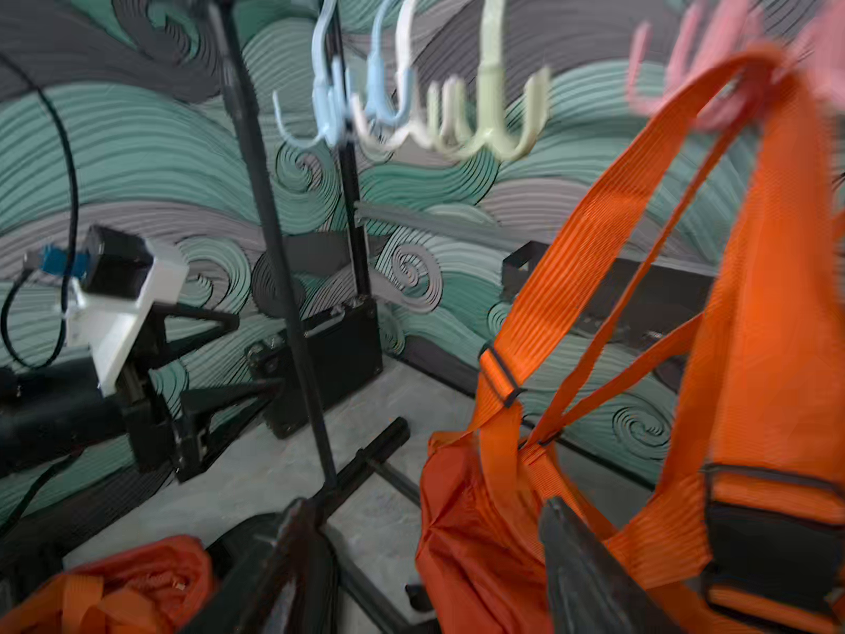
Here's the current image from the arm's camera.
would 11 cm of forward travel leave the gripper short of the black slider buckle near 506,388
Write 1 for yes and 0 for no. 1
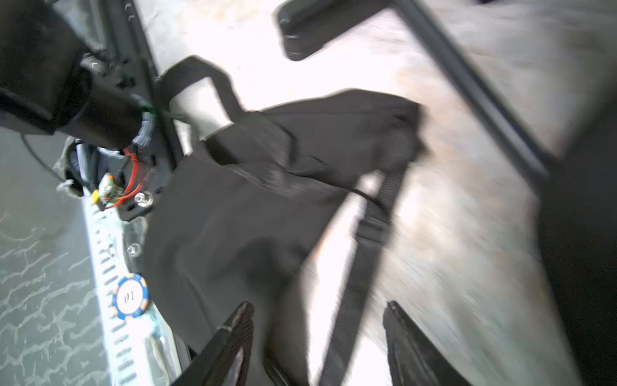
would 20 cm of forward travel leave the gripper short of the strap near 371,232
Write 1 for yes and 0 for no. 0
